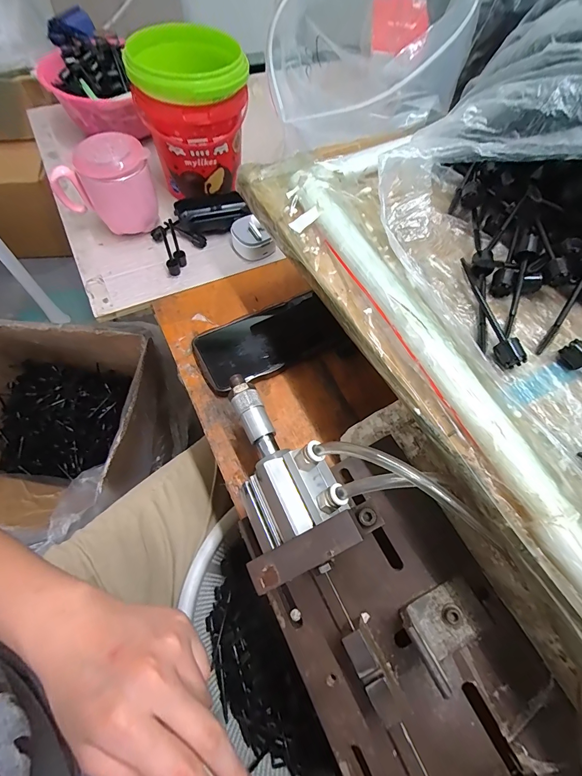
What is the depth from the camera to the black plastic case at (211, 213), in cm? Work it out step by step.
Edge pixels: (177, 220), (249, 209)
Actual size across the view ≈ 10.0 cm
Size in the image = √((249 - 177)² + (220 - 209)²) = 73 px
Focal length ≈ 350 px
Depth = focal length × actual size / size in the image = 350 × 10.0 / 73 = 47.9 cm
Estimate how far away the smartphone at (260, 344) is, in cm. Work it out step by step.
Edge pixels: (200, 371), (331, 315)
Actual size across the view ≈ 16.1 cm
Size in the image = √((331 - 200)² + (371 - 315)²) = 142 px
Depth = focal length × actual size / size in the image = 350 × 16.1 / 142 = 39.7 cm
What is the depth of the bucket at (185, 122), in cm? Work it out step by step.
Edge pixels: (182, 23), (182, 199)
Actual size across the view ≈ 23.2 cm
Size in the image = 199 - 23 = 176 px
Depth = focal length × actual size / size in the image = 350 × 23.2 / 176 = 46.1 cm
